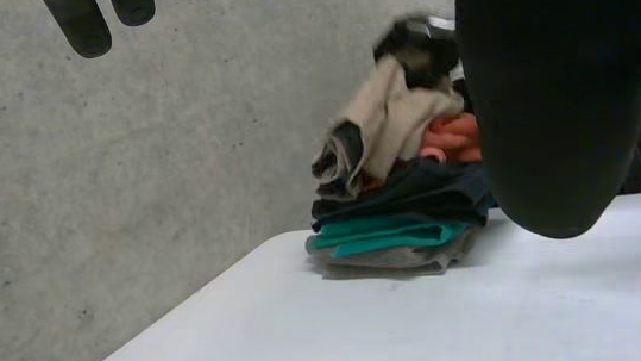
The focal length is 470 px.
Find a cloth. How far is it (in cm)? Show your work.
Position in the image: (452, 138)
Edge pixels: (447, 117), (451, 161)
Apparent size = sqrt((451 - 447)**2 + (161 - 117)**2) = 44 px
Real size ~ 5.7 cm
Depth = focal length * real size / apparent size = 470 * 5.7 / 44 = 60.9 cm
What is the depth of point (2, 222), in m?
0.620
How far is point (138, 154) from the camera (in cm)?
79.5
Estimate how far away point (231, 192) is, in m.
0.942
